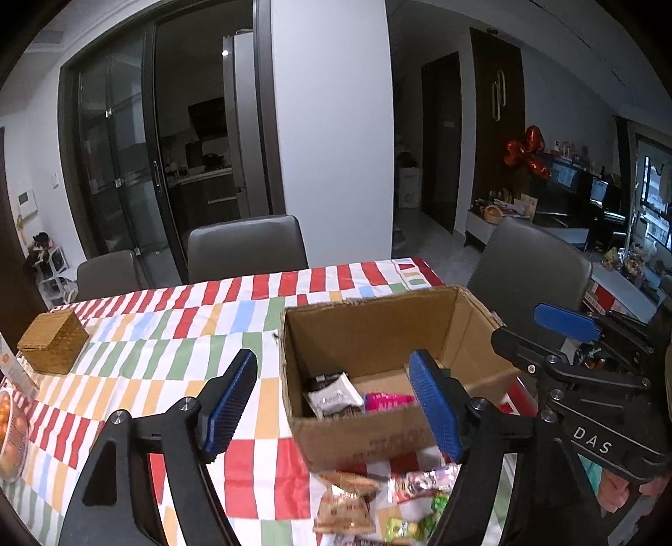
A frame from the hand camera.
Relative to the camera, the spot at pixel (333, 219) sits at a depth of 1.39 m.
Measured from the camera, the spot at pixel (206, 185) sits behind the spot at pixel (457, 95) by 0.98 m.
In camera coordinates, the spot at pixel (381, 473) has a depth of 0.25 m.
